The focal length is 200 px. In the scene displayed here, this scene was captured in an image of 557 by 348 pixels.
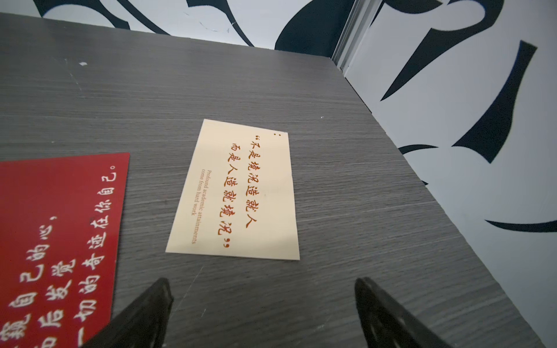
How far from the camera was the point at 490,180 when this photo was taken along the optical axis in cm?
25.3

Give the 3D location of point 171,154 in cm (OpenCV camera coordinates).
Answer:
(-9.3, -1.9, 18.6)

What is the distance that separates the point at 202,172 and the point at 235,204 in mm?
43

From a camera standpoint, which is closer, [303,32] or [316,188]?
[316,188]

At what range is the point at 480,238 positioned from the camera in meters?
0.214

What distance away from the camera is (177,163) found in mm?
181

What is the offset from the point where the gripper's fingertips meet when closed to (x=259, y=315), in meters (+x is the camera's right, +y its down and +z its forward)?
(-0.006, 0.034, 0.030)

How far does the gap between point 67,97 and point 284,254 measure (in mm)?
264

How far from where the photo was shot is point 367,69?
16.06 inches

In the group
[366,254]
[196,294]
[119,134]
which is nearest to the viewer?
[196,294]

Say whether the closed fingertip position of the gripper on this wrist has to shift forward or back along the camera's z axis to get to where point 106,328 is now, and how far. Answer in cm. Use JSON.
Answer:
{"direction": "back", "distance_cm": 3.0}

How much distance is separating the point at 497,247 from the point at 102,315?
34.0cm

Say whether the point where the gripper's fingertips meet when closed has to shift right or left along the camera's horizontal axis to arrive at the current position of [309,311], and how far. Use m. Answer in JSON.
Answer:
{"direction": "right", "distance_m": 0.028}

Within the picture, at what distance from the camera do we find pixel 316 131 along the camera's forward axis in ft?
0.836

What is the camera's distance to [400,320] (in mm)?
67

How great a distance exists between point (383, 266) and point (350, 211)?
0.162 ft

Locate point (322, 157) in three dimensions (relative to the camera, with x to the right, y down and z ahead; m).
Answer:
(0.062, -0.020, 0.227)

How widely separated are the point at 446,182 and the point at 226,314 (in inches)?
13.38

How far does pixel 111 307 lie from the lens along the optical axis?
0.114 m

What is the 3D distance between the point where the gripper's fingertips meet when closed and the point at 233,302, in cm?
4.7

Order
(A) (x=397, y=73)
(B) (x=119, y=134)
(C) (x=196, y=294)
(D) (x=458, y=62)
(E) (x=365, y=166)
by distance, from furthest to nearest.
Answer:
(A) (x=397, y=73), (D) (x=458, y=62), (E) (x=365, y=166), (B) (x=119, y=134), (C) (x=196, y=294)

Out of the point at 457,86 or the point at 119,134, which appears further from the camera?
the point at 457,86

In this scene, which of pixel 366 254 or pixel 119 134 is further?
pixel 119 134

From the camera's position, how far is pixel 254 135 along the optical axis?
0.224 m

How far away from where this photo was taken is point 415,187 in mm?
230

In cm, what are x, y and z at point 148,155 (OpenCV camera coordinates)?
(-11.0, -1.7, 18.0)

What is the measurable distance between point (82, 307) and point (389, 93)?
47.8 centimetres
